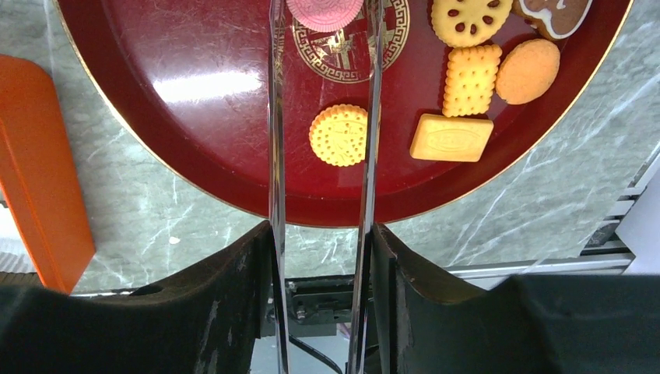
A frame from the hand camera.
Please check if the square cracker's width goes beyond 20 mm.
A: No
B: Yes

B

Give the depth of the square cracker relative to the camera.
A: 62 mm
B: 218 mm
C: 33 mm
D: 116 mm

B

